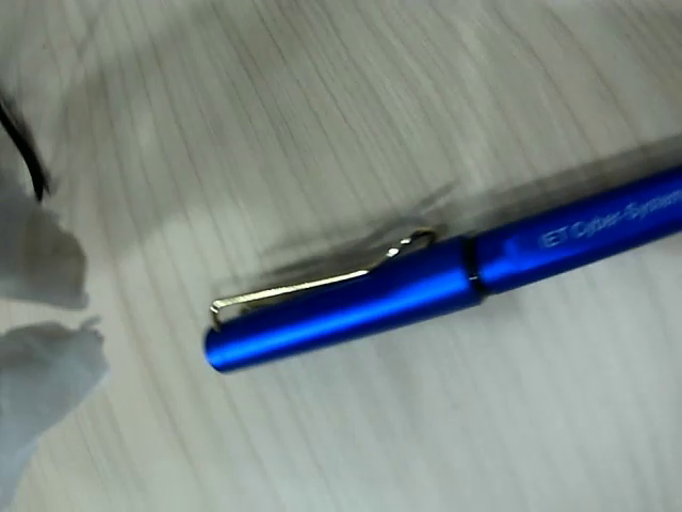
(1) For this image, determine the depth of the point at (531, 99). Give it in cm. No need to be exact. Return JSON.
Solution: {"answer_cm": 9}
(2) For this image, determine the depth of the point at (649, 108). Give it in cm. No need to be exact. Return JSON.
Solution: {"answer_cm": 9}
(3) For this image, determine the depth of the point at (587, 43). Give it in cm. No need to be exact. Return JSON.
Solution: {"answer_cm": 9}
(4) For this image, determine the depth of the point at (604, 52). Give it in cm. No need to be exact. Return JSON.
Solution: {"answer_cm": 9}
